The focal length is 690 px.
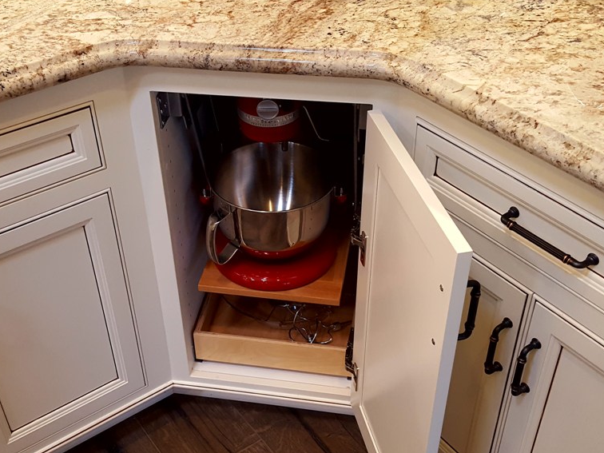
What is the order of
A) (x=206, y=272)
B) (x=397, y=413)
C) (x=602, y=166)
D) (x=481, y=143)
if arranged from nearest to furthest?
(x=602, y=166) < (x=481, y=143) < (x=397, y=413) < (x=206, y=272)

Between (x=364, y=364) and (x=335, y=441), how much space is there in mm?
283

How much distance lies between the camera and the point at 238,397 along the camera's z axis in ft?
4.94

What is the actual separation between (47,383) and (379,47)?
2.79ft

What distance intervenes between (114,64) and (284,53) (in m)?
0.26

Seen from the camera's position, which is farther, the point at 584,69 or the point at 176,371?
the point at 176,371

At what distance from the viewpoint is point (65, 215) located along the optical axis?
111 cm

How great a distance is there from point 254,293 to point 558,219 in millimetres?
705

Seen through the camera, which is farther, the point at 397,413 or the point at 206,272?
the point at 206,272

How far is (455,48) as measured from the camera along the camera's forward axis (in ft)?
3.30

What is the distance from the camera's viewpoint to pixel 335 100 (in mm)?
1058

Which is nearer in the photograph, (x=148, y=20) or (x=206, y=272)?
(x=148, y=20)

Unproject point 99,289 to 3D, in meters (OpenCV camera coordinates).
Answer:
(-0.37, 0.12, 1.24)

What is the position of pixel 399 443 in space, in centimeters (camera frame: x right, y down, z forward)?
(16, 35, 111)

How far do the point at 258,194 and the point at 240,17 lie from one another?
493mm

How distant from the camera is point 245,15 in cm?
112

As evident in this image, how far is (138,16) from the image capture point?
1121mm

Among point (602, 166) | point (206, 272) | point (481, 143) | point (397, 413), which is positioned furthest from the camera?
point (206, 272)

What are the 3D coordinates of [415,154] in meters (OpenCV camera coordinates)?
(0.17, -0.11, 1.06)

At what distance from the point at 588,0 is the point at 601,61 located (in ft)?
0.85

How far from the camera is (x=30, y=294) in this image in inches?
45.6

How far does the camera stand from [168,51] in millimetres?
1024

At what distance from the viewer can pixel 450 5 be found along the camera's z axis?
1.15m
